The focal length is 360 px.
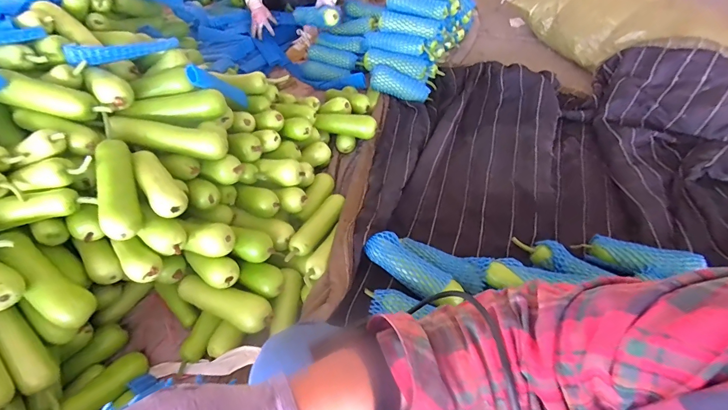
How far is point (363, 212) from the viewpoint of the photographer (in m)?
0.94

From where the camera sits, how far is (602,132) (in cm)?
106.5

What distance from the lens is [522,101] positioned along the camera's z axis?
3.801 ft

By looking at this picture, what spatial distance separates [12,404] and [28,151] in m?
0.47

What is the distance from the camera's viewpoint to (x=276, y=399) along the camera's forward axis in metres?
0.24

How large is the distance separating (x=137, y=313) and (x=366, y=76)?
40.39 inches

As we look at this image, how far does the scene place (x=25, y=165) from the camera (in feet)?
2.32

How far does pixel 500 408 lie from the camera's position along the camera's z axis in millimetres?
265

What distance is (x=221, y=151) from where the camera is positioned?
845 millimetres

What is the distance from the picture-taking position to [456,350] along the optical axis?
27.1 centimetres

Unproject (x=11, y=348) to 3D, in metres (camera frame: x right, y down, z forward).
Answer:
(-0.628, 0.256, 0.633)

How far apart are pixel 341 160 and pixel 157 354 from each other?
0.73 metres

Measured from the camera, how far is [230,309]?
770 mm

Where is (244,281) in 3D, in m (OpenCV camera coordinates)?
(-0.271, 0.173, 0.803)

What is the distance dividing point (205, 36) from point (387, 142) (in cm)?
92.7

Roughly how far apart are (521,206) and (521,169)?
133mm

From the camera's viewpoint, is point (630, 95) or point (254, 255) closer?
point (254, 255)

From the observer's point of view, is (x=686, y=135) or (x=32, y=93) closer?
(x=32, y=93)

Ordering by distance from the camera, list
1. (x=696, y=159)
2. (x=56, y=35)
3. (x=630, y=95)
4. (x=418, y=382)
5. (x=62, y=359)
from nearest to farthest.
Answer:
(x=418, y=382)
(x=62, y=359)
(x=56, y=35)
(x=696, y=159)
(x=630, y=95)

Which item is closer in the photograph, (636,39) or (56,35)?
(56,35)

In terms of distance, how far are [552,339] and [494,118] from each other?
3.424 ft

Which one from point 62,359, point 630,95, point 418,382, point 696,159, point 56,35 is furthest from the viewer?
point 630,95

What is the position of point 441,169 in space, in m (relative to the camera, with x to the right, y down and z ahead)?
(0.235, -0.107, 1.072)
